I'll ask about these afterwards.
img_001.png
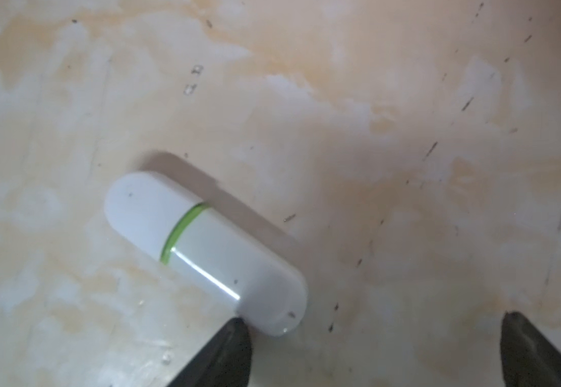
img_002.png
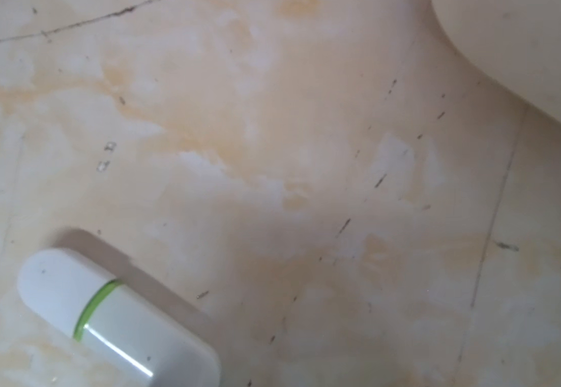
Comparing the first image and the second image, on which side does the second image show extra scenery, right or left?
Right.
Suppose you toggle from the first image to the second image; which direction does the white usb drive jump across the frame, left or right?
Left.
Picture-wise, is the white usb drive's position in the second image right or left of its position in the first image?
Left.
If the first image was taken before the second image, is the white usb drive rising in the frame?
No.
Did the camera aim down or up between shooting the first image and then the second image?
Up.
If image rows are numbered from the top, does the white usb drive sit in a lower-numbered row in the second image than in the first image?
No.
